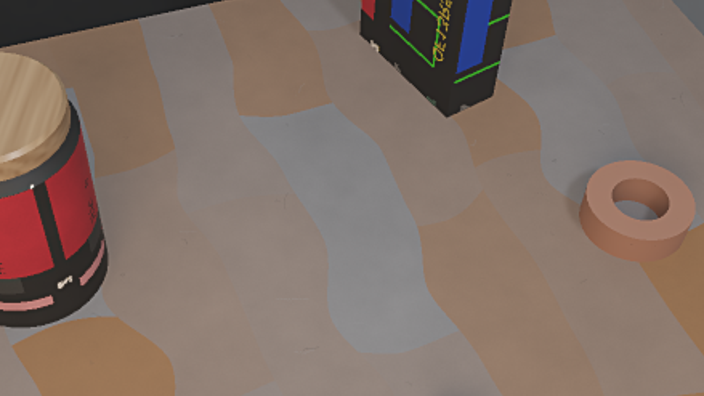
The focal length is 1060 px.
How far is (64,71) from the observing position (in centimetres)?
68.6

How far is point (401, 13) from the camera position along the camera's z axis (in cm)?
66.6

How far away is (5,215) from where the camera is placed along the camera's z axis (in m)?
0.480

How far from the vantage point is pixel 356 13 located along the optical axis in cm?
73.7

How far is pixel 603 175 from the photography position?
2.027ft

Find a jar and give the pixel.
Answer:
[5, 186]

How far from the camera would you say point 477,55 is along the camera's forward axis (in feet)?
2.117

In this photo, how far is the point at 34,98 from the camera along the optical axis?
486mm
